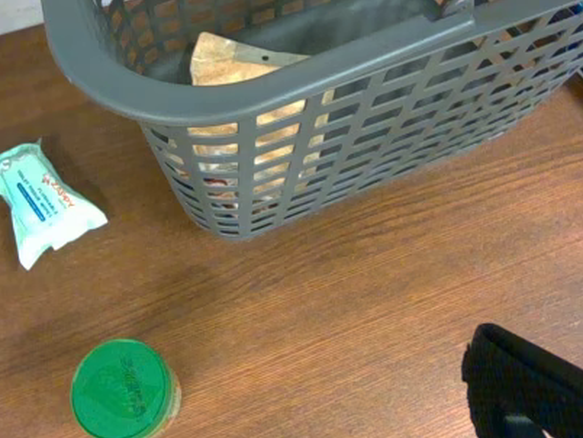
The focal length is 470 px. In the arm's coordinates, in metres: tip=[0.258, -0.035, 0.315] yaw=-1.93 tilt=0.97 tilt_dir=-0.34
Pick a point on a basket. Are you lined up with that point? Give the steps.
Basket: pixel (448, 18)
Going straight down, the gripper lands at: (246, 426)
Gap right in the picture ≈ 0.090 m
Gap up in the picture ≈ 0.147 m
Picture right, in the arm's axes = (cos(yaw), sin(yaw)) = (cos(-1.93), sin(-1.93)) = (-0.352, -0.936)
Picture up, in the arm's axes = (-sin(yaw), cos(yaw)) = (0.936, -0.352)
Move = gap right × picture right + gap up × picture up = 0.090 × (-0.352, -0.936) + 0.147 × (0.936, -0.352) = (0.106, -0.136) m
Goal = tip + move = (0.258, -0.035) + (0.106, -0.136) = (0.364, -0.171) m
Length of the move = √(0.106² + (-0.136)²) = 0.172 m
Lined up (within 0.02 m)? 0.172 ≥ 0.02, so no
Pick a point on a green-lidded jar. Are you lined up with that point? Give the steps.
Green-lidded jar: pixel (126, 386)
Going straight down, the gripper lands at: (246, 426)
Gap right in the picture ≈ -0.080 m
Gap up in the picture ≈ 0.020 m
Picture right, in the arm's axes = (cos(yaw), sin(yaw)) = (cos(-1.93), sin(-1.93)) = (-0.352, -0.936)
Picture up, in the arm's axes = (-sin(yaw), cos(yaw)) = (0.936, -0.352)
Move = gap right × picture right + gap up × picture up = -0.080 × (-0.352, -0.936) + 0.020 × (0.936, -0.352) = (0.047, 0.068) m
Goal = tip + move = (0.258, -0.035) + (0.047, 0.068) = (0.305, 0.033) m
Length of the move = √(0.047² + 0.068²) = 0.083 m
Lined up (within 0.02 m)? 0.083 ≥ 0.02, so no
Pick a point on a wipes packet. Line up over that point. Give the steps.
Wipes packet: pixel (55, 215)
Going straight down, the gripper lands at: (246, 426)
Gap right in the picture ≈ -0.179 m
Gap up in the picture ≈ 0.174 m
Picture right, in the arm's axes = (cos(yaw), sin(yaw)) = (cos(-1.93), sin(-1.93)) = (-0.352, -0.936)
Picture up, in the arm's axes = (-sin(yaw), cos(yaw)) = (0.936, -0.352)
Move = gap right × picture right + gap up × picture up = -0.179 × (-0.352, -0.936) + 0.174 × (0.936, -0.352) = (0.226, 0.106) m
Goal = tip + move = (0.258, -0.035) + (0.226, 0.106) = (0.484, 0.071) m
Length of the move = √(0.226² + 0.106²) = 0.250 m
Lined up to begin with (within 0.02 m)? 0.250 ≥ 0.02, so no
